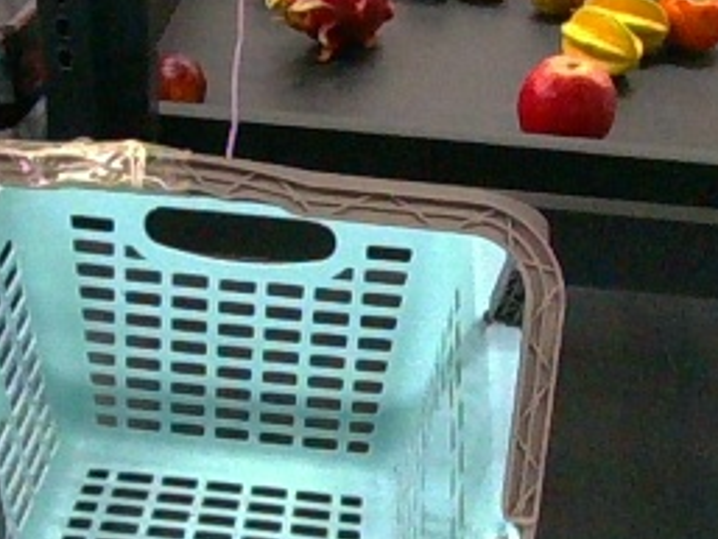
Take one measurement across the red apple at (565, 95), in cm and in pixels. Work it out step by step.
True size ~ 9.1 cm
Edge pixels: (521, 92), (616, 99)
Size in pixels = sqrt((616 - 521)**2 + (99 - 92)**2) = 95 px
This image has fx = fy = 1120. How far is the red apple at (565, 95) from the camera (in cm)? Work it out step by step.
Depth = focal length * true size / size in pixels = 1120 * 9.1 / 95 = 107.3 cm
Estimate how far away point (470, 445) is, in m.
0.48
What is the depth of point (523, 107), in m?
1.11
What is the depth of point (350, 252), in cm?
62.9
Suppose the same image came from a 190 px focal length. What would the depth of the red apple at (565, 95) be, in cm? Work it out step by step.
Depth = focal length * true size / size in pixels = 190 * 9.1 / 95 = 18.2 cm
